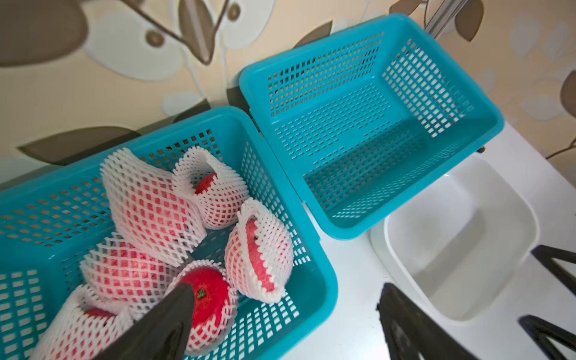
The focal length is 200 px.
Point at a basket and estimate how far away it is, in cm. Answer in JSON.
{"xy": [370, 114], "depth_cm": 42.1}
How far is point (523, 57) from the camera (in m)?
0.440
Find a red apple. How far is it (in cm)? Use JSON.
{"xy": [255, 254], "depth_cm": 19.4}
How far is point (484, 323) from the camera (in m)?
0.313
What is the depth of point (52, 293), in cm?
25.8
